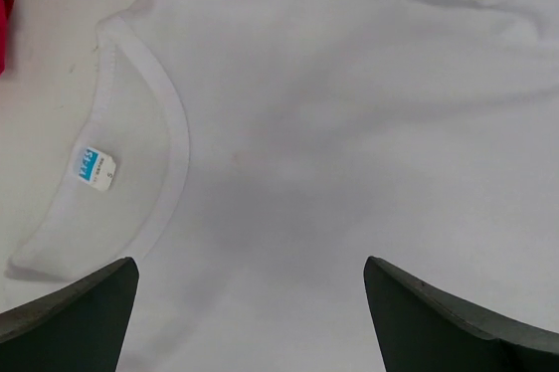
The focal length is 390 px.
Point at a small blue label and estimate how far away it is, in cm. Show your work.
Position in the image: (91, 155)
Edge pixels: (83, 178), (93, 150)
Span in the image = √((93 - 83)² + (178 - 150)²) = 30 px
True span ≈ 2.1 cm
Depth = focal length × true span / span in the image = 390 × 2.1 / 30 = 27.3 cm
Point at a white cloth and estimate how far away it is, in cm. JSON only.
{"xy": [354, 118], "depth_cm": 24.5}
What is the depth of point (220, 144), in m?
0.26
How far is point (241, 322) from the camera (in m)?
0.26
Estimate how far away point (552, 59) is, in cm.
22.4
